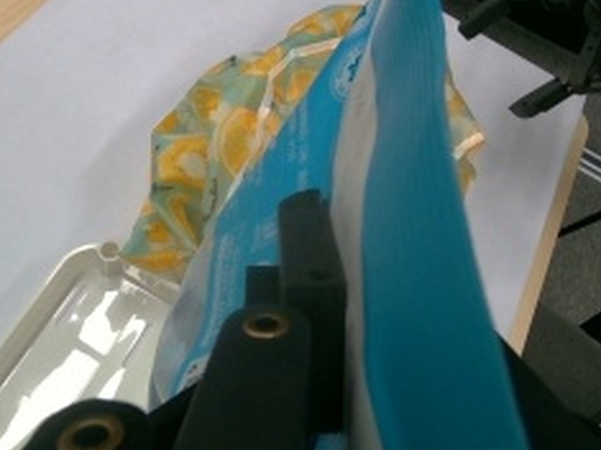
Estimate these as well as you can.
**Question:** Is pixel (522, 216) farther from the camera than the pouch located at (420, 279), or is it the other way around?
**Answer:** pixel (522, 216)

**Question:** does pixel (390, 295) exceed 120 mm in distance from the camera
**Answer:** Nope

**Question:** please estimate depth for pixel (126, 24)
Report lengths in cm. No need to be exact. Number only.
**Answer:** 50

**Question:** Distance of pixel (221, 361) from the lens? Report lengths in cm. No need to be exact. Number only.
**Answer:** 7

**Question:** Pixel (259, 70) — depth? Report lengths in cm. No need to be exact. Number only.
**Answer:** 39

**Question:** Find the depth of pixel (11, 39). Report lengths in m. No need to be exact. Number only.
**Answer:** 0.46

